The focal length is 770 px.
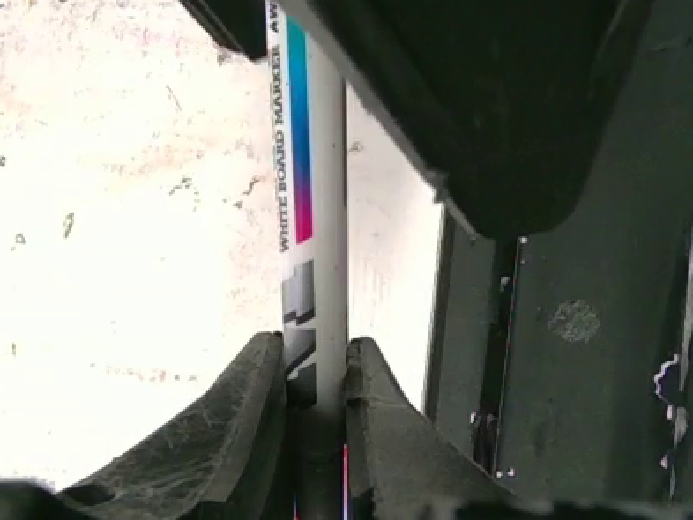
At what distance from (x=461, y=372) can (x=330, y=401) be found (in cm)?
18.1

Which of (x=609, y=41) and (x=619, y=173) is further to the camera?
(x=619, y=173)

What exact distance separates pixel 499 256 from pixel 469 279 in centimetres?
1.4

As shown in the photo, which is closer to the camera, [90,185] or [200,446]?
[200,446]

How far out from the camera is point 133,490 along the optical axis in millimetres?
74

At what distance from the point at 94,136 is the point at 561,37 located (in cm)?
28.5

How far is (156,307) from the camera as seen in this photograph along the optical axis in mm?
311

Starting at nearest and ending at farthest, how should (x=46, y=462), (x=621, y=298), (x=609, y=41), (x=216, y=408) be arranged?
(x=609, y=41) → (x=216, y=408) → (x=621, y=298) → (x=46, y=462)

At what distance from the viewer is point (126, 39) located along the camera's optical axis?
32.9 centimetres

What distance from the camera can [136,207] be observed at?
0.318 m

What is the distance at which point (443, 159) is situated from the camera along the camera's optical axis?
74mm

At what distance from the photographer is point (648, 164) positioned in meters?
0.284

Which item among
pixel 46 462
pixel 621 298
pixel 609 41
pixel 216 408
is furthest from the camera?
pixel 46 462

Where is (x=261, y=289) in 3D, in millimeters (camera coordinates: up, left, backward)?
(-12, 34, -304)

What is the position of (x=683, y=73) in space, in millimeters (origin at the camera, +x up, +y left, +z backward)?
(70, -126, -285)

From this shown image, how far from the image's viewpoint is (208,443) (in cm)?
9.0

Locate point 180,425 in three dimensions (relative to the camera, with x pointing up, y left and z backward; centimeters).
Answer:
(-2.1, 2.1, -9.6)

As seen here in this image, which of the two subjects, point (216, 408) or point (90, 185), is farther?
point (90, 185)

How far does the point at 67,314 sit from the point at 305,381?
0.231 metres

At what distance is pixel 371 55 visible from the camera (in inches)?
2.56

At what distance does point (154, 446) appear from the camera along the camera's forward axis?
0.297 ft

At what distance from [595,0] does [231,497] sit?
0.194 feet

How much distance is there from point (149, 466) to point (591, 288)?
0.230 metres
